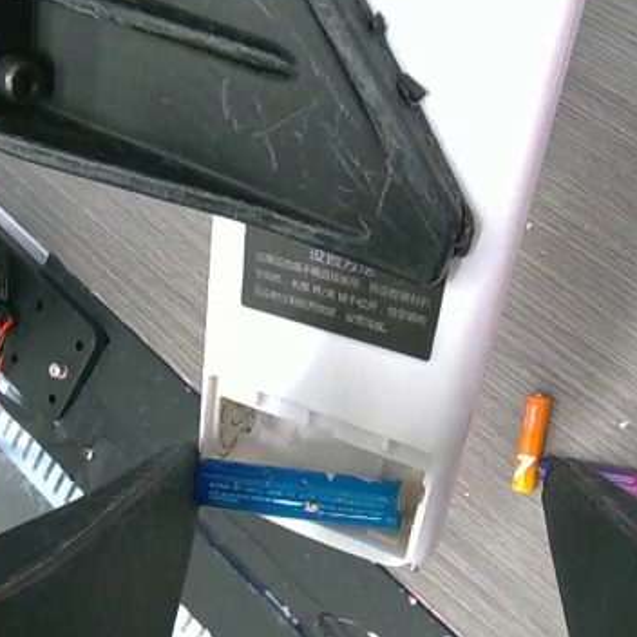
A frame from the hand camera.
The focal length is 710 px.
fingertips—the orange cylindrical battery seen at (532, 438) distance? Use centimetres. Leave out the unit.
=> 17.0
Please say distance from gripper finger tip until the blue battery seen at (332, 498). Use centimetres. Leave out the unit.
=> 1.5
What is the fingertip distance to the dark label seen at (295, 281)? Use centimetres. Leave out the unit.
=> 4.6
